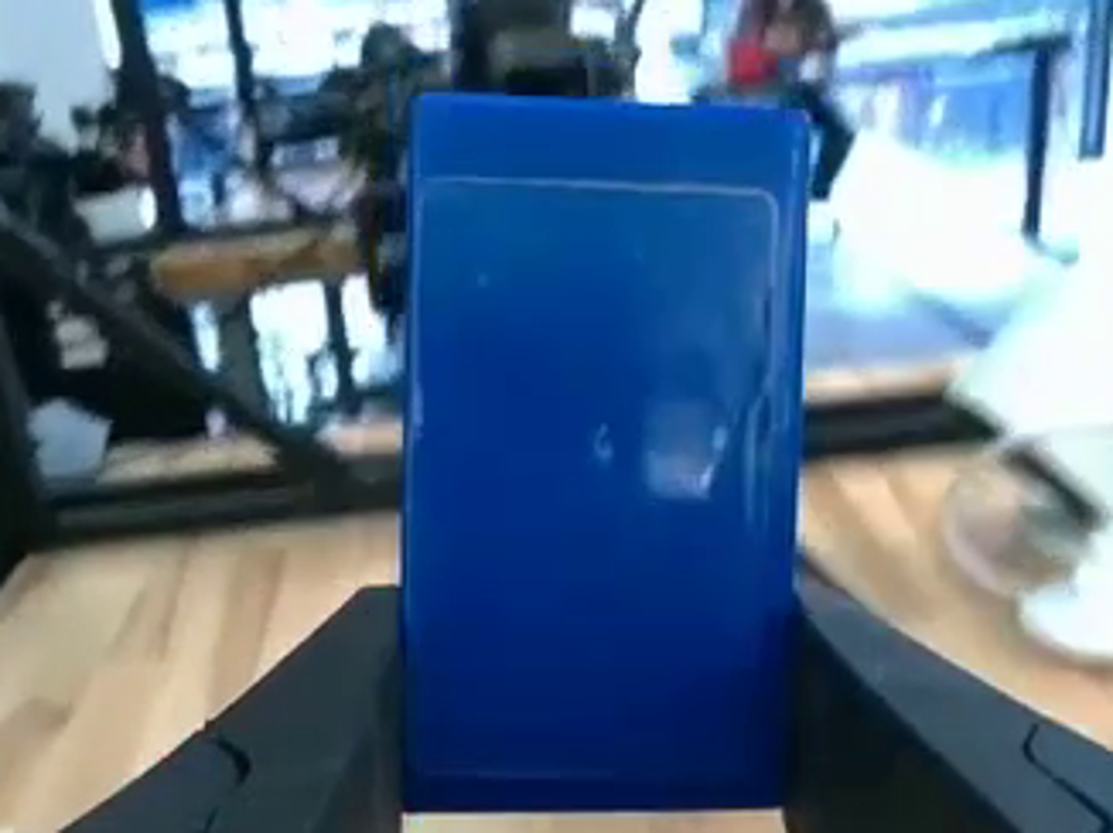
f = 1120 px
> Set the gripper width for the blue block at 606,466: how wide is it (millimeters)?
36 mm
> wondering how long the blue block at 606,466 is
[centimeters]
6.4 cm
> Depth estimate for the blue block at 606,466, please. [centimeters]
10.1 cm
